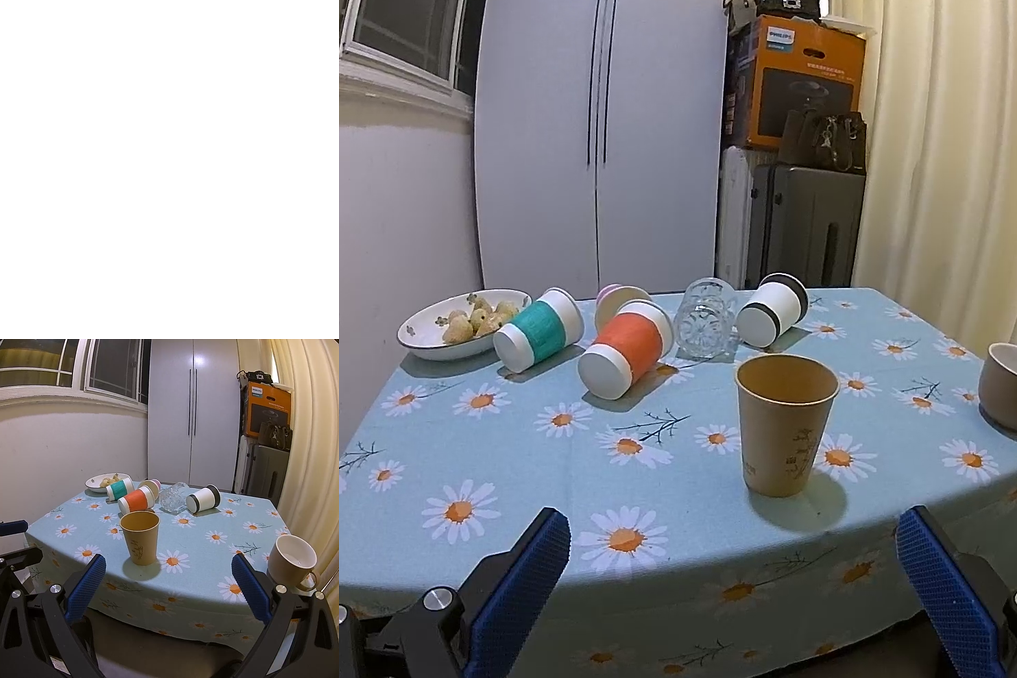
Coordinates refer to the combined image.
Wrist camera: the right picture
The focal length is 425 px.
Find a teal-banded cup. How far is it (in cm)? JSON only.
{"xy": [539, 337], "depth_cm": 42.0}
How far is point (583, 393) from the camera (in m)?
0.40
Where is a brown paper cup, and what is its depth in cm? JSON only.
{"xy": [786, 423], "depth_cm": 26.0}
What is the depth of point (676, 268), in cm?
174.5
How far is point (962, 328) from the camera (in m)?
1.12
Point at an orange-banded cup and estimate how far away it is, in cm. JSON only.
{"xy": [628, 358], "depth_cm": 38.1}
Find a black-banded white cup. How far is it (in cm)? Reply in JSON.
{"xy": [773, 310], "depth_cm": 49.5}
